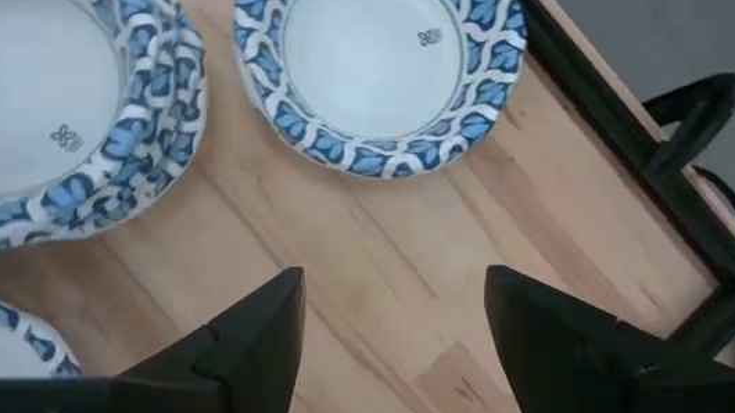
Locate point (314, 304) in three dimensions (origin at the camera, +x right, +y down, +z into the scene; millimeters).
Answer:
(-37, 67, 309)

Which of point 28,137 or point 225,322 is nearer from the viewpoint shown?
point 225,322

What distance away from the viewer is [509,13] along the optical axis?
0.965 feet

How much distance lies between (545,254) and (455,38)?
0.562ft

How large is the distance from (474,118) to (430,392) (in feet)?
0.624

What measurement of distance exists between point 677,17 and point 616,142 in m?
1.319

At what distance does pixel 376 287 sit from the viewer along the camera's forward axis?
316 mm

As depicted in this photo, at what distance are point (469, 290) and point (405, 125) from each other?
126 mm

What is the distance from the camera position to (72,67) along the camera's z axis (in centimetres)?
26.5

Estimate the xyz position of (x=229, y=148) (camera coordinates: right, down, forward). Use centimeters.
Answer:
(-9.6, -4.0, 30.9)

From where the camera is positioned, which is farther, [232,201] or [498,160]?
[498,160]

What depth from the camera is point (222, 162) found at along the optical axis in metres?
0.307

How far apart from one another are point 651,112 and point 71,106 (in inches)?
17.48

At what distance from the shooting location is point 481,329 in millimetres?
325

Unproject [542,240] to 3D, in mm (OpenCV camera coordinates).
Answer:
(129, 25, 336)

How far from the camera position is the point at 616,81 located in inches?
13.82

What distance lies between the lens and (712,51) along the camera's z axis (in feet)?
4.380

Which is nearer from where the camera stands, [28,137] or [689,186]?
[28,137]

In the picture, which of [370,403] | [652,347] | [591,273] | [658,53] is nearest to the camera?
[652,347]

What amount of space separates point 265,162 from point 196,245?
7.4 centimetres

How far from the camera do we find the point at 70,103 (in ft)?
0.869

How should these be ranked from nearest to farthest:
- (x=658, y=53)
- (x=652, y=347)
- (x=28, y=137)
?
1. (x=652, y=347)
2. (x=28, y=137)
3. (x=658, y=53)

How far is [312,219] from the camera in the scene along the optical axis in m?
0.313
